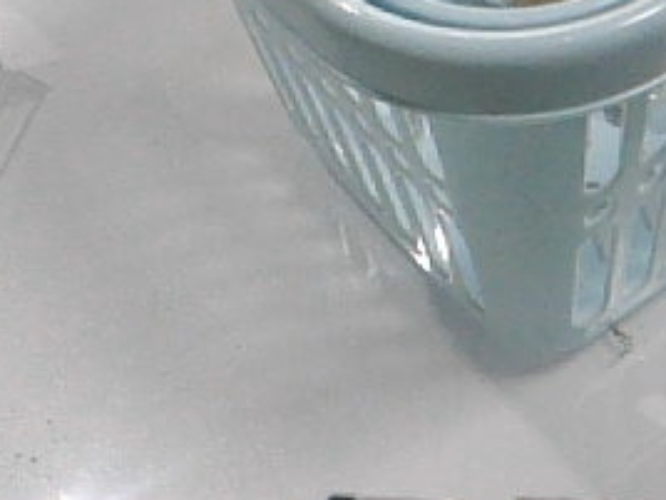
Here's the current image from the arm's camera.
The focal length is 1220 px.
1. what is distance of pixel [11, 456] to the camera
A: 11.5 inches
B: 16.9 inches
B
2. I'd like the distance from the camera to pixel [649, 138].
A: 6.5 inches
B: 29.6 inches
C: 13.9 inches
C
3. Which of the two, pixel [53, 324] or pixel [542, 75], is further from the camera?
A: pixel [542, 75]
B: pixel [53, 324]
B
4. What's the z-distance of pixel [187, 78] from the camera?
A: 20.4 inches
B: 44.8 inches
A
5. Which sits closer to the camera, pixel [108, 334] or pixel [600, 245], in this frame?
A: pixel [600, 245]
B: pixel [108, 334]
A
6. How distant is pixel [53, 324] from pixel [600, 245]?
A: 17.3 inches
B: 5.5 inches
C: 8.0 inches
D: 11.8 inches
C
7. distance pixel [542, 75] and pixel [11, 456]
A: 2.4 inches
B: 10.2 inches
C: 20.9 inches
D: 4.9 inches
B
